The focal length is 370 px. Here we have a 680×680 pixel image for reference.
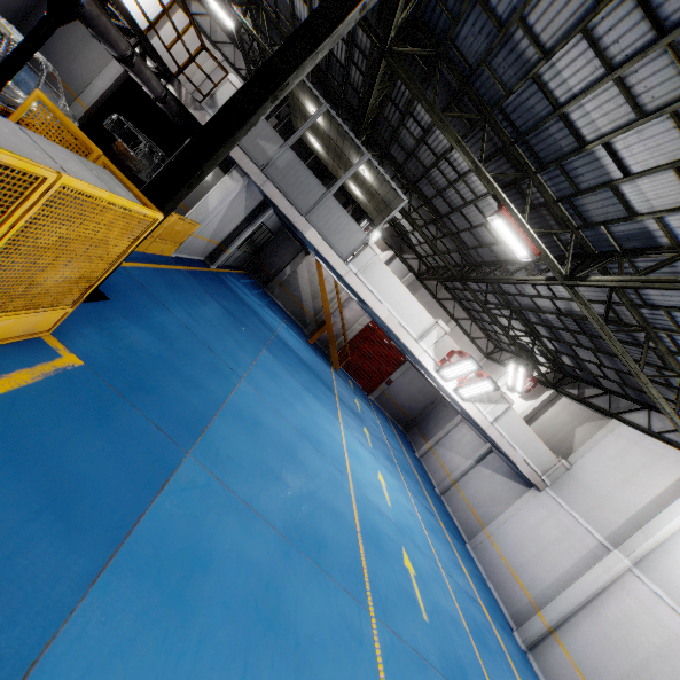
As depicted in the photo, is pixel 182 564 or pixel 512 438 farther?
pixel 512 438

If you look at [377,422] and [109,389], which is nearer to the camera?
[109,389]

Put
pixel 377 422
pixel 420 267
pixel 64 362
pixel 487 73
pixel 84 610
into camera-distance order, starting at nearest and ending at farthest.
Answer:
pixel 84 610
pixel 64 362
pixel 487 73
pixel 377 422
pixel 420 267

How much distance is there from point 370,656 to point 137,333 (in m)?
6.52

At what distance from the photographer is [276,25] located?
15336 mm

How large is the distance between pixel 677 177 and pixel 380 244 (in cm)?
1863

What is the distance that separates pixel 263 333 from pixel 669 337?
1317 centimetres

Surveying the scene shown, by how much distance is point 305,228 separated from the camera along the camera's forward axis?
12466 millimetres

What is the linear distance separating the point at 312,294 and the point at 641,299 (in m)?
18.1

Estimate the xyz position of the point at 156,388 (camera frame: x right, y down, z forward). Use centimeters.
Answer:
(-301, 79, 603)

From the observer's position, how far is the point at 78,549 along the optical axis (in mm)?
3222

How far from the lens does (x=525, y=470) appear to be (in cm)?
1453

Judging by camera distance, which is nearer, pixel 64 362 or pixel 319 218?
pixel 64 362

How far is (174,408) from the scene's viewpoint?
19.7 ft

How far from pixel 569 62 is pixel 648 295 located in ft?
20.5

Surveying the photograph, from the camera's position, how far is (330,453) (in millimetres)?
10476

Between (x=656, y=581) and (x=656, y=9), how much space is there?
42.8 feet

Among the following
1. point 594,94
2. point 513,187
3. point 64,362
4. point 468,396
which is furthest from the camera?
point 468,396

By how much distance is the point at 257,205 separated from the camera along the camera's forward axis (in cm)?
1599

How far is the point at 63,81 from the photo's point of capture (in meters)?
14.8

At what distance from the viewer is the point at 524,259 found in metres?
10.1

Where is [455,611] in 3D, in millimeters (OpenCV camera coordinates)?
(2876, 6742, 9034)

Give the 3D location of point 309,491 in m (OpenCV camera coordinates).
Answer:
(-0.64, 3.15, 7.60)
